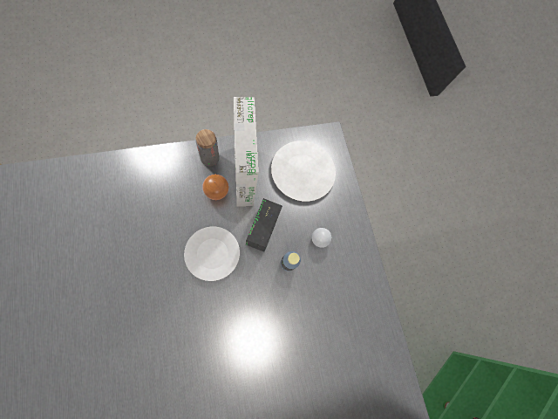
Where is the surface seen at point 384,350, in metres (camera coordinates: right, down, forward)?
(0.306, 0.410, 0.905)

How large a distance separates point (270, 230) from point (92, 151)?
1.417 m

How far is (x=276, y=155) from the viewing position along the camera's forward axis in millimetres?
1025

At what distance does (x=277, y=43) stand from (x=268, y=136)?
1423mm

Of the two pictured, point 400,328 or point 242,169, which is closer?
point 242,169

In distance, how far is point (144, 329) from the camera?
84.3cm

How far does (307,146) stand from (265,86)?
1.167m

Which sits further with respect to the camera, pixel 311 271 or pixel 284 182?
pixel 284 182

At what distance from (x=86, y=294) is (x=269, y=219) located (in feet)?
1.776

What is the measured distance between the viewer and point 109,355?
815mm

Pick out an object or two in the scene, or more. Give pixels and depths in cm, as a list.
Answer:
- plate (212, 253): 92.0 cm
- box (263, 224): 89.2 cm
- jar (207, 147): 88.6 cm
- ball (322, 237): 91.9 cm

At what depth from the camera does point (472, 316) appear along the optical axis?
176.8 centimetres

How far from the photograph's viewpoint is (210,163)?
3.213 feet

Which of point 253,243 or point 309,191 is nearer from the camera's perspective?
point 253,243

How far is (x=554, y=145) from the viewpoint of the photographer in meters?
2.201

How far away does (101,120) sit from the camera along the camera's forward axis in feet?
6.015

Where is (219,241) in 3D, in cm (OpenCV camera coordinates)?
(-17.9, 9.5, 93.3)

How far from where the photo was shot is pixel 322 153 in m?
1.051
